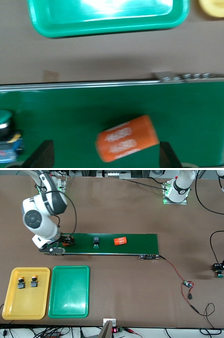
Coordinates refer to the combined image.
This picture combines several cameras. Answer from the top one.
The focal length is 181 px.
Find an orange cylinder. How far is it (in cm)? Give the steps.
Pixel: (127, 137)
Opposite edges: (97, 150), (153, 128)
Span in the image = √((153 − 97)² + (150 − 128)²) = 60 px
True span ≈ 8.1 cm
Distance = focal length × true span / span in the image = 181 × 8.1 / 60 = 24.4 cm
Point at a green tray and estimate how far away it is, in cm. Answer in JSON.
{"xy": [104, 1], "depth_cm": 30.3}
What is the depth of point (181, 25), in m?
0.311
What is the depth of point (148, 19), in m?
0.302
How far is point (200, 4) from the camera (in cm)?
28.0
